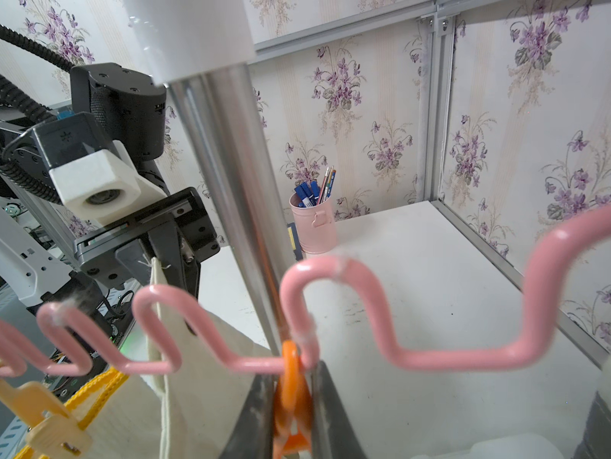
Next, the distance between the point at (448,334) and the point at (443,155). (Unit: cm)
42.7 centimeters.
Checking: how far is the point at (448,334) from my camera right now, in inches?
15.3 inches.
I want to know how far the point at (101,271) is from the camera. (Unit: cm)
19.5 centimeters.
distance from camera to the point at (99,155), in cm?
13.4 centimeters.
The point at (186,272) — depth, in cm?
20.7 centimeters.
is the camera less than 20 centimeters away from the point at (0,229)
No.
